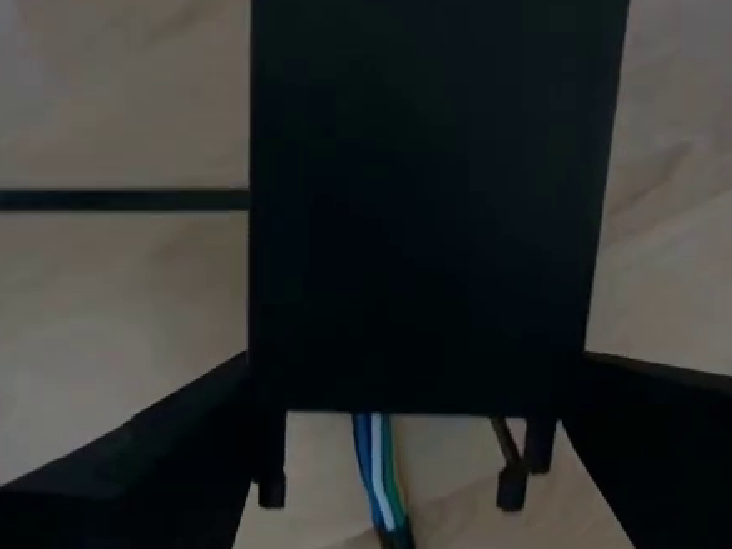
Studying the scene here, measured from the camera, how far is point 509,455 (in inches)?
5.40

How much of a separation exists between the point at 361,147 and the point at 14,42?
9.2cm

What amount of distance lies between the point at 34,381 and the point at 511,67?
0.422ft

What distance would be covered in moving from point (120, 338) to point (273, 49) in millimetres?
87

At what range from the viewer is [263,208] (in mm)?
77

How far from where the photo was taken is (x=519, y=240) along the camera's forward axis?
0.08 m

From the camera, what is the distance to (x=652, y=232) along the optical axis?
0.13m

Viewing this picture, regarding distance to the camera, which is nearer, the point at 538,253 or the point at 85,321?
the point at 538,253

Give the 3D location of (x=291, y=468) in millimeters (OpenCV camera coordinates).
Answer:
(-19, 49, 136)

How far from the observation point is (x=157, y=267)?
0.13 meters

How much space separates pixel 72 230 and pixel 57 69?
0.04 meters

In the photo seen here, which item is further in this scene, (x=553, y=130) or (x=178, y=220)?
(x=178, y=220)

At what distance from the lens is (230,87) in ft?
0.39

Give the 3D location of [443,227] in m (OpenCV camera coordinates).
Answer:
(0.011, -0.007, 0.080)

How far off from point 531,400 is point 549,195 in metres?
0.03

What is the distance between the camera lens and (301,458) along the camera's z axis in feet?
0.44

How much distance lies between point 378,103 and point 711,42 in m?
0.09

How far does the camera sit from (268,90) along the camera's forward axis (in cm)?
7.4

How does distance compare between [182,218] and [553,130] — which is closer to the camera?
[553,130]

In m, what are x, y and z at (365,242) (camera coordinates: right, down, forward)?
(0.000, -0.005, 0.080)

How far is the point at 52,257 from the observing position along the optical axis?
0.412ft
